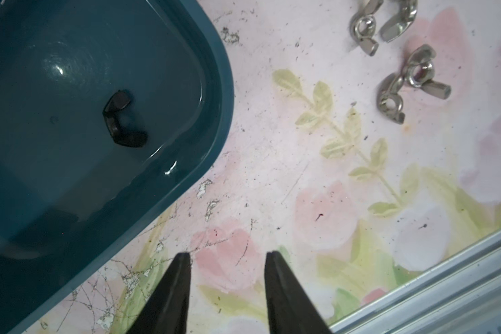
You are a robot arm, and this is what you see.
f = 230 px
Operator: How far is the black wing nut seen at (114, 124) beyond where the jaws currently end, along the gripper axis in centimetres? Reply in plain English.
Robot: The black wing nut seen at (114, 124) lies ahead of the gripper tips, along the gripper axis, by 8.8 cm.
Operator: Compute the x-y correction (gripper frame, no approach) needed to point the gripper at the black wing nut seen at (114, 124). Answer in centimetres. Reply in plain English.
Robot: Aligning the claw with the black wing nut seen at (114, 124) in the gripper's frame takes 8.2 cm left and 2.2 cm up.
